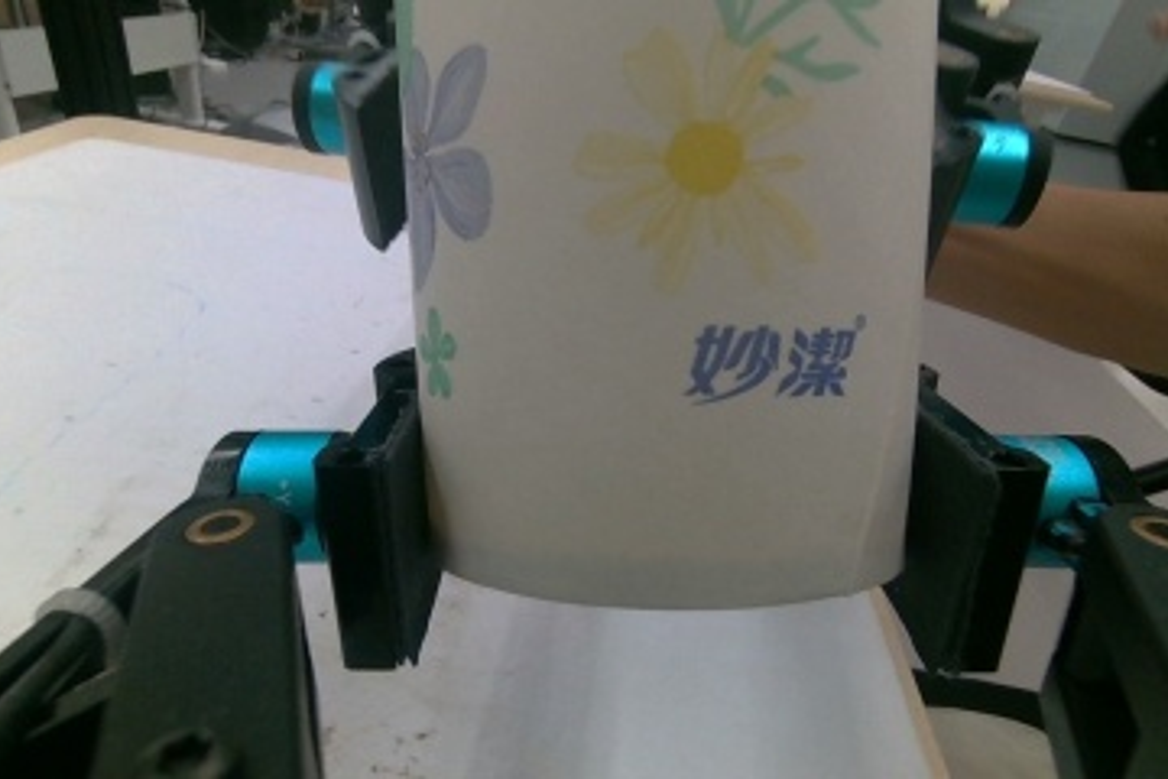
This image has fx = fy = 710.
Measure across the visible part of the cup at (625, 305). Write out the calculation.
True span: about 5.5 cm
Opposite edges: (416, 305), (919, 305)
Span in pixels = 919 - 416 = 503 px
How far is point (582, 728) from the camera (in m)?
0.195
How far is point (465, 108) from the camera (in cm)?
6.9
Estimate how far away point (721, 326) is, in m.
0.068
